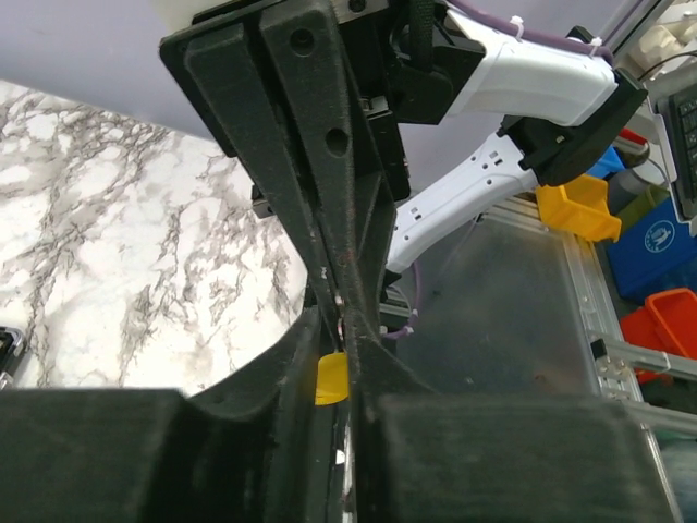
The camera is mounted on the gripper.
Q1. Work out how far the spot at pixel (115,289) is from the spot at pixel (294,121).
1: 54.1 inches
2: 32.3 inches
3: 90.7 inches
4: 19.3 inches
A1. 4

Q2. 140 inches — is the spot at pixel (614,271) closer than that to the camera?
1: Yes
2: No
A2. 1

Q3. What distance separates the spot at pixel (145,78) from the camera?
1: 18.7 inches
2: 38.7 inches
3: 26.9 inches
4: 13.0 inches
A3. 3

